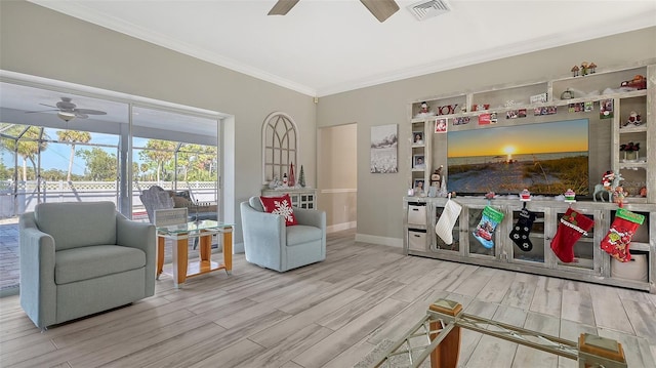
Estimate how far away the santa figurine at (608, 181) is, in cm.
322.9
